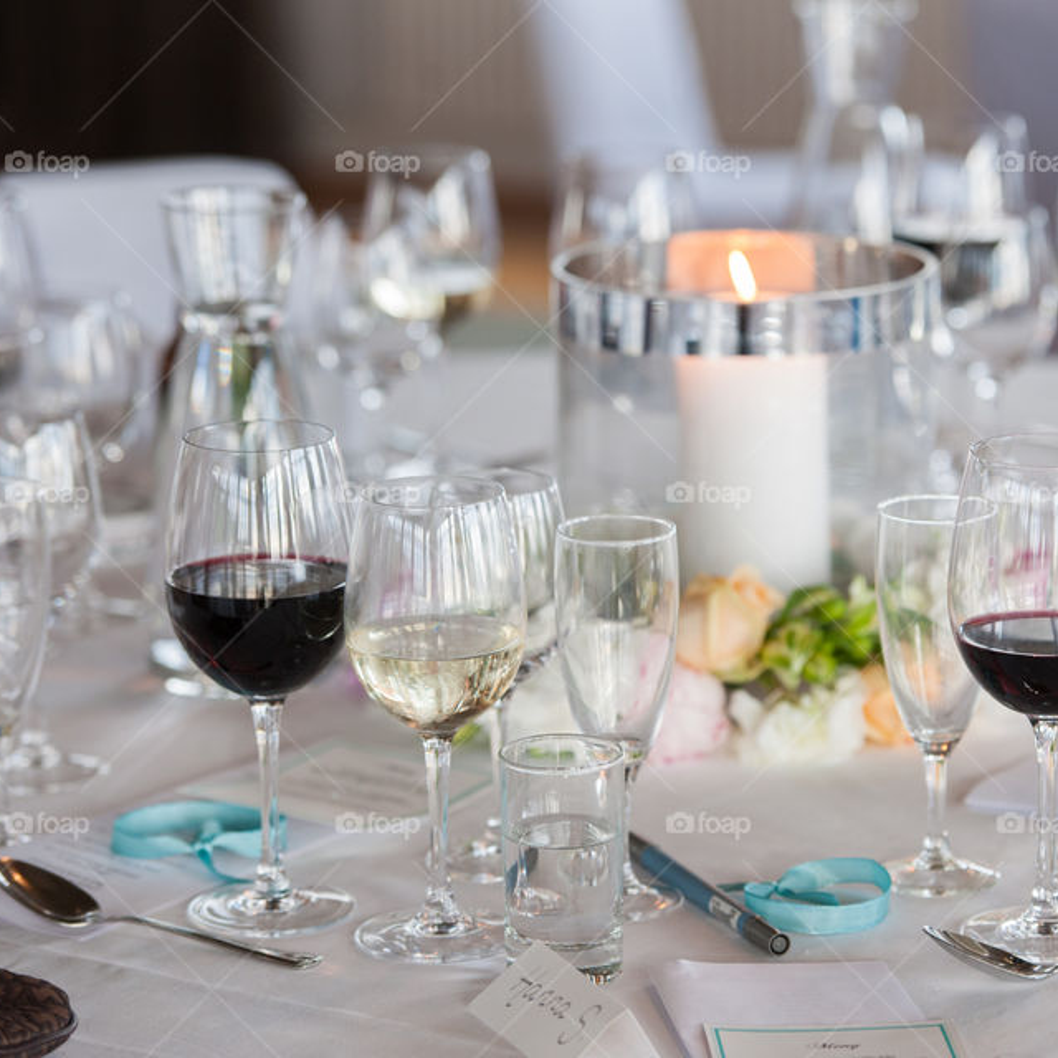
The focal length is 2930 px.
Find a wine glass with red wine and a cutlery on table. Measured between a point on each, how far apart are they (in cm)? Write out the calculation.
Wine glass with red wine: at (1047, 627), depth: about 117.9 cm
Cutlery on table: at (1047, 969), depth: about 115.8 cm
Offset across the image: about 13.5 cm
Depth offset = 117.9 - 115.8 = 2.1 cm
Distance = sqrt(offset across the image^2 + depth offset^2) = sqrt(13.5^2 + 2.1^2) = 13.7 cm
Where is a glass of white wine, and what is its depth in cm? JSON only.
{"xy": [435, 662], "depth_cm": 118.1}
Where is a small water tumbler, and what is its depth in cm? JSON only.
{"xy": [562, 847], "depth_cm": 114.2}
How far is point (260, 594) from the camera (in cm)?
122.4
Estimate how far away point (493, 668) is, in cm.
119.2
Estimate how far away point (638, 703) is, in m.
1.23
